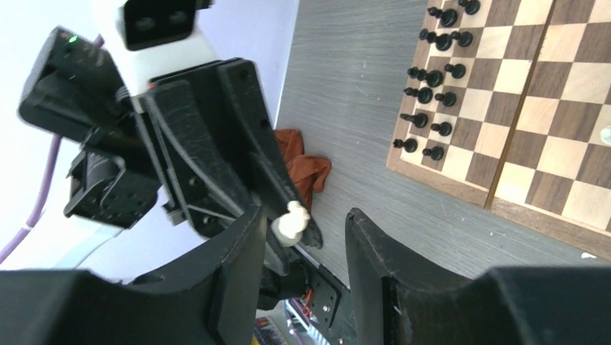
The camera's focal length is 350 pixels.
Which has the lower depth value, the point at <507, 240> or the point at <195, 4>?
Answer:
the point at <195, 4>
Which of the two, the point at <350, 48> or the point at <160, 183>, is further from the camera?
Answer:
the point at <350, 48>
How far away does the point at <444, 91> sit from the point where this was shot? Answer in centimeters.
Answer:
roughly 38.3 centimetres
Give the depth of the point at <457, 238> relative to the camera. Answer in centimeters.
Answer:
roughly 38.8 centimetres
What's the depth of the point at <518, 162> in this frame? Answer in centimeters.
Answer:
roughly 31.1 centimetres
